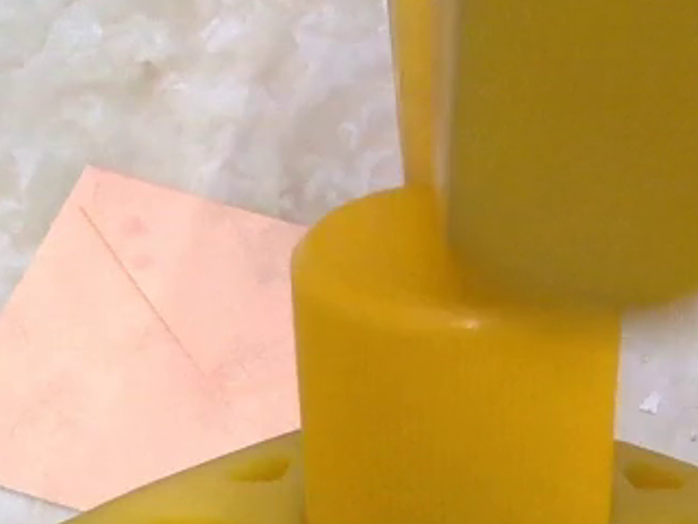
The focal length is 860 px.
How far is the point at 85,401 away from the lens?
29.0 cm

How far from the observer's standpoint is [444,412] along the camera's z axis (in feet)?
0.186

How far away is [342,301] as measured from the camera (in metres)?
0.058

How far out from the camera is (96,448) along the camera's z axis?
0.283 m

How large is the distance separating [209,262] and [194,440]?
0.206ft

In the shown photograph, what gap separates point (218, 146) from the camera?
13.24 inches

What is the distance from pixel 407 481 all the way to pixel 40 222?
28.8 centimetres

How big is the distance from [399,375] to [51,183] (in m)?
0.298

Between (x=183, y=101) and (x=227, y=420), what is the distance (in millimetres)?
133

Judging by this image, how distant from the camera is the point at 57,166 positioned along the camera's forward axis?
0.333m

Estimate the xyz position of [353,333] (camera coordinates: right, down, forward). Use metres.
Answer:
(0.000, 0.005, 0.058)

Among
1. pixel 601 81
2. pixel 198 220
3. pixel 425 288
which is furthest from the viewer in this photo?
pixel 198 220

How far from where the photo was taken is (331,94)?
0.347 meters

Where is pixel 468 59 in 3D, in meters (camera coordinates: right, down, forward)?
(0.006, -0.010, 0.040)

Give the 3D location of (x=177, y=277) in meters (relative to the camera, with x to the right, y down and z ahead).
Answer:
(-0.059, 0.005, 0.309)

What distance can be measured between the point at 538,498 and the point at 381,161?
0.276 metres

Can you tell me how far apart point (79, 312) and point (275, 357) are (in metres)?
0.069

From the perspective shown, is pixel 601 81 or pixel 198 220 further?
pixel 198 220

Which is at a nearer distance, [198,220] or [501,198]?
[501,198]

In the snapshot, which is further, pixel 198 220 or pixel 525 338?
pixel 198 220

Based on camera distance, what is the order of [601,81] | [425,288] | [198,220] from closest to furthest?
[601,81]
[425,288]
[198,220]

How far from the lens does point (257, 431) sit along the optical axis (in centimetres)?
28.3

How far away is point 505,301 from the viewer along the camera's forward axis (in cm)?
5.5
